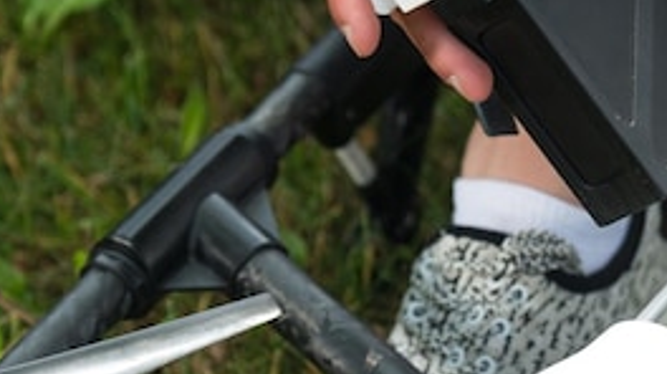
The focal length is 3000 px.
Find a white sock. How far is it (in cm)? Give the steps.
Position in the image: (534, 216)
Edges: (453, 190), (620, 246)
Span in pixels = sqrt((620 - 453)^2 + (246 - 190)^2) = 176 px
Physical span ≈ 7.5 cm
Distance from the camera = focal length * physical span / span in pixels = 3000 * 7.5 / 176 = 127.8 cm
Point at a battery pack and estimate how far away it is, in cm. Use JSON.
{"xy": [569, 29], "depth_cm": 111.1}
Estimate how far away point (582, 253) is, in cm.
128.2
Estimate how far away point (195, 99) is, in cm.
150.5
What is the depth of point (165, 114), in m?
1.529
